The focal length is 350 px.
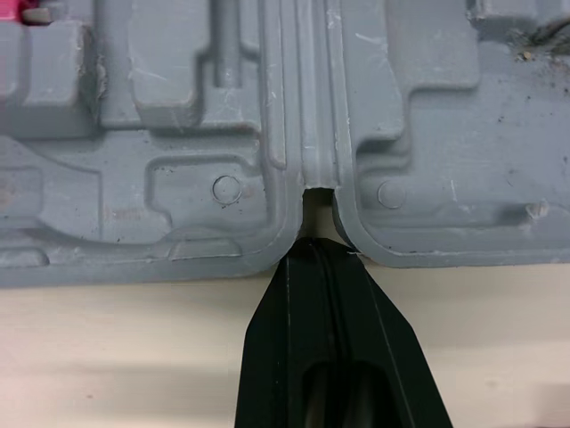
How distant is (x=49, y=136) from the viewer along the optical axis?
8.7 cm

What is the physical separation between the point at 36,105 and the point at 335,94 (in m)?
0.070

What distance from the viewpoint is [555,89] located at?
0.339 feet

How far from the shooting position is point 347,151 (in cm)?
8.4

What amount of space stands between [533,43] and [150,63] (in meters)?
0.110

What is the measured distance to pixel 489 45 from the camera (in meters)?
0.104

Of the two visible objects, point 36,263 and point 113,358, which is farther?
point 113,358

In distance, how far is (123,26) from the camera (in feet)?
0.296

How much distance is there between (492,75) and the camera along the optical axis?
0.336ft

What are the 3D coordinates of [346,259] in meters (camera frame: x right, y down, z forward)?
(0.013, 0.010, 0.079)

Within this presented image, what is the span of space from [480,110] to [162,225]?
0.309 ft

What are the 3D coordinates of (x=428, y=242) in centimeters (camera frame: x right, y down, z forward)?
(3.5, 0.7, 8.8)

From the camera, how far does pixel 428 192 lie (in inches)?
3.74

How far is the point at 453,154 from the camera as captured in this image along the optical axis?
0.098 m

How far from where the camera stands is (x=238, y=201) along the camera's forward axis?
90mm

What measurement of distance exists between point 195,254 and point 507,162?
0.089 meters

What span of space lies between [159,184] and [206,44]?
37 mm

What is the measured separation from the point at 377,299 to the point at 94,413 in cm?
9.0

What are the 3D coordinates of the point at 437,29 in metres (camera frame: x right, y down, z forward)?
(0.041, -0.052, 0.098)
